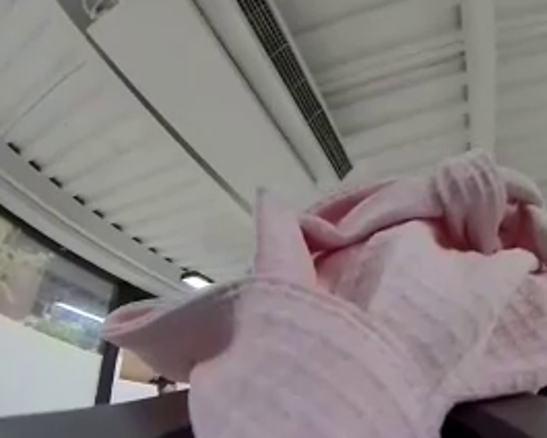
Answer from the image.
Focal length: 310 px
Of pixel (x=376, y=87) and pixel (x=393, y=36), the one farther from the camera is pixel (x=376, y=87).
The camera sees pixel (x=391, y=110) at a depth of 5.9 feet.
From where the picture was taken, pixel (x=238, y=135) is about 5.4 feet away.
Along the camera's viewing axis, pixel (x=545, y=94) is 4.7 feet out.
